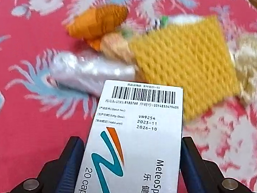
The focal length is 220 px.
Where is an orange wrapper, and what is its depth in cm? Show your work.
Position in the image: (99, 21)
Endpoints: (80, 39), (112, 4)
Size in pixels = √((112 − 80)² + (39 − 4)²) = 47 px
Actual size ≈ 4.6 cm
Depth = focal length × actual size ÷ size in pixels = 220 × 4.6 ÷ 47 = 21.5 cm
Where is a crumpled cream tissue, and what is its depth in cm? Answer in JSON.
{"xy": [253, 62], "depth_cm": 19.2}
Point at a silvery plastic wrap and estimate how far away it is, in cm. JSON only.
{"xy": [88, 71], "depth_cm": 17.2}
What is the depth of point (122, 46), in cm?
20.9
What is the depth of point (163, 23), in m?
0.243
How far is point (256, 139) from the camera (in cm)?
18.5
